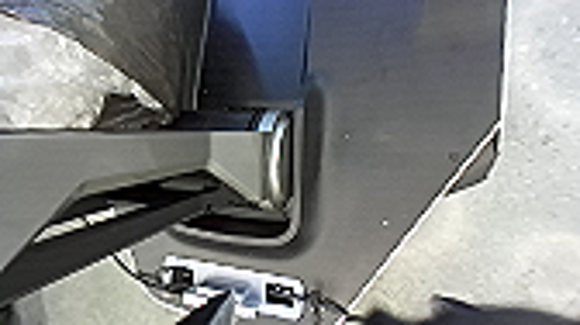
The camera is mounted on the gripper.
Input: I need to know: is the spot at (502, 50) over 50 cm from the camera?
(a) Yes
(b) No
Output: b
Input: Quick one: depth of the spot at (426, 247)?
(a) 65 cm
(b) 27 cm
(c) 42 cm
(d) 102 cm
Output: a
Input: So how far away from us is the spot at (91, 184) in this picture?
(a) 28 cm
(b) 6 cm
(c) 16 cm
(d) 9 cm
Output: c
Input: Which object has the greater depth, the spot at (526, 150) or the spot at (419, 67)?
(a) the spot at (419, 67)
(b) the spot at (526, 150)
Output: b
